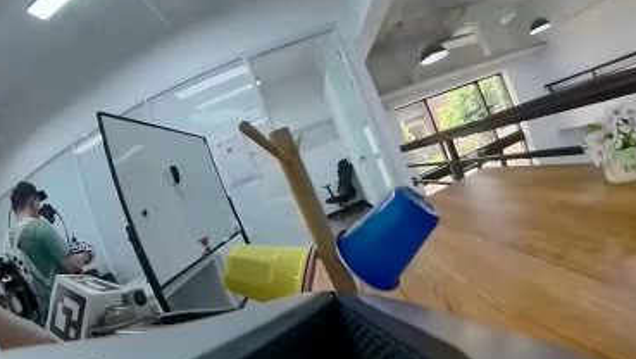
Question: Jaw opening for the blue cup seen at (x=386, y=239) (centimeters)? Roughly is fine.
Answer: 5 centimeters

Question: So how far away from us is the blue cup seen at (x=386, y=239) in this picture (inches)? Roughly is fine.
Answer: 8 inches

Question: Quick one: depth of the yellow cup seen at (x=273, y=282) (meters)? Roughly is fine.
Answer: 0.23 meters

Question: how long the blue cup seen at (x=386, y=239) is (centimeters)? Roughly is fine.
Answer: 8 centimeters

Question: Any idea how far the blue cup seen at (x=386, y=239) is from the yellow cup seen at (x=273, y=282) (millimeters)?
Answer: 116 millimeters

